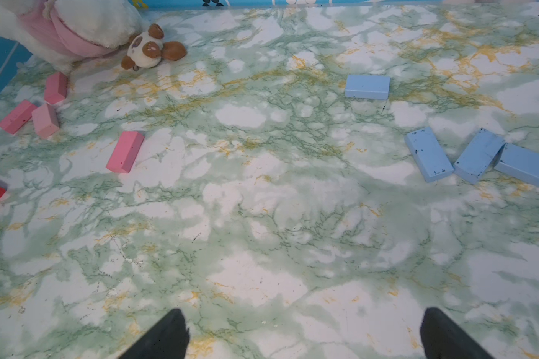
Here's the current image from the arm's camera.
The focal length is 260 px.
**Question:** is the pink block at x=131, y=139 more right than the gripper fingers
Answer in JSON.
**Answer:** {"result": false}

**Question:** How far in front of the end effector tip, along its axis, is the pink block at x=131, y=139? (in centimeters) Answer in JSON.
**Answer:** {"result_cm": 30.3}

